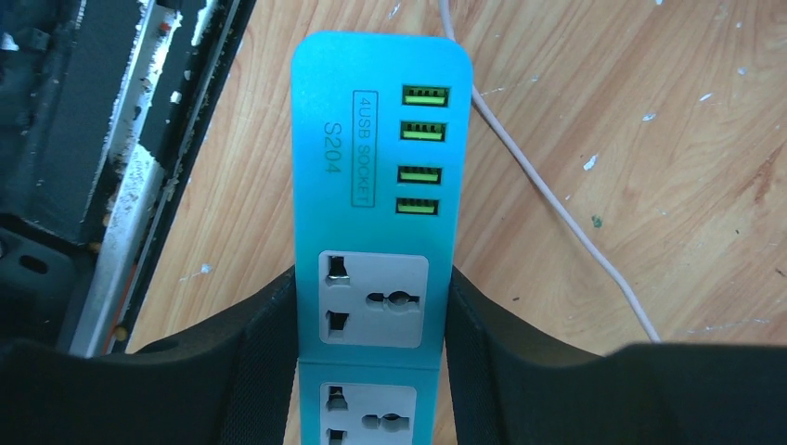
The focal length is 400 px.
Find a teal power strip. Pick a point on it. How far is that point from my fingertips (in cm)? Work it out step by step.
Where the fingertips would meet: at (373, 272), depth ≈ 14.9 cm
Teal power strip: at (380, 83), depth ≈ 10.3 cm
Forward = object depth - fingertip depth = 10.3 - 14.9 = -4.6 cm
Right of the fingertips ≈ 0.4 cm
Down from the fingertips ≈ -5.5 cm
Total distance = √(forward² + right² + down²) = √((-4.6)² + 0.4² + (-5.5)²) = 7.2 cm
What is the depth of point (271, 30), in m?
0.140
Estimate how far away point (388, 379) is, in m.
0.134
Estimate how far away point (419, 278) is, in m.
0.121
